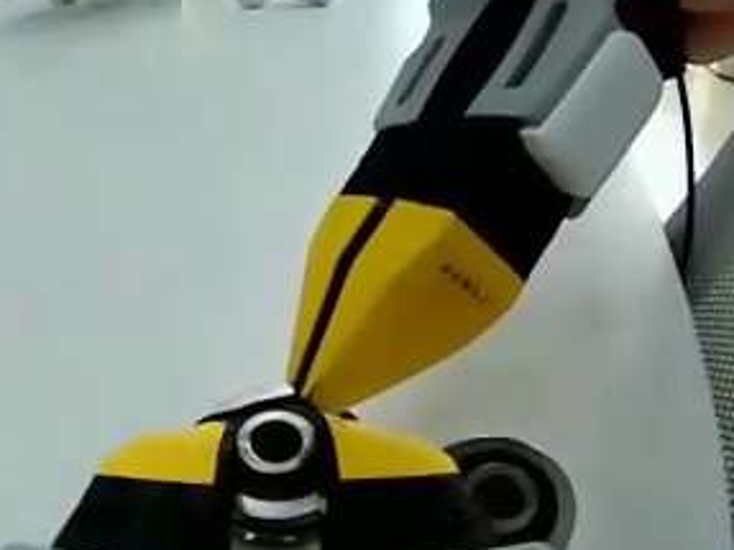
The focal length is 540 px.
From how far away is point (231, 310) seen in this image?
194 millimetres

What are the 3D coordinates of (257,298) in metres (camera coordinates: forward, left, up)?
(0.200, 0.041, -0.009)

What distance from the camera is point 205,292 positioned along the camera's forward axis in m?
0.20

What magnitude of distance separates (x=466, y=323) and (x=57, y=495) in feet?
0.39

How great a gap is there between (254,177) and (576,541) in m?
0.22

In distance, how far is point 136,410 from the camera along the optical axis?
0.15 m

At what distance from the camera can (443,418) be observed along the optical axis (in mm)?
163

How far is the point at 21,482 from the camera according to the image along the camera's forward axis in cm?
12.5

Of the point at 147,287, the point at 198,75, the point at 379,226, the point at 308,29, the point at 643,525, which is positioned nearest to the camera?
the point at 379,226

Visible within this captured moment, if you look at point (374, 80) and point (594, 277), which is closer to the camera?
point (594, 277)

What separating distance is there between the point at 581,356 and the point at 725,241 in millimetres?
110

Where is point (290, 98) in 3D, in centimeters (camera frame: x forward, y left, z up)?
(36.6, 5.4, 12.5)

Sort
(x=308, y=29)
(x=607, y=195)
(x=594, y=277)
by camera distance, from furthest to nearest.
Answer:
(x=308, y=29) → (x=607, y=195) → (x=594, y=277)

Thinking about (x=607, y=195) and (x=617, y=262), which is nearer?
(x=617, y=262)

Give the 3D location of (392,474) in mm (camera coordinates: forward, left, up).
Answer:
(95, -5, -37)

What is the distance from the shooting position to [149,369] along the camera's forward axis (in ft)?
0.55

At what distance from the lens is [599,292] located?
0.21m

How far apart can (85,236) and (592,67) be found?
0.21m

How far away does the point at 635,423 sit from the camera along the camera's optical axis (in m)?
0.16

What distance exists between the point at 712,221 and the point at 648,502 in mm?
158

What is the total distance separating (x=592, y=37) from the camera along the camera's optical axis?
3.61 inches

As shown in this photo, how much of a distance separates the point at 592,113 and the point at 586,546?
0.368ft

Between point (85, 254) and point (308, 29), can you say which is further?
point (308, 29)
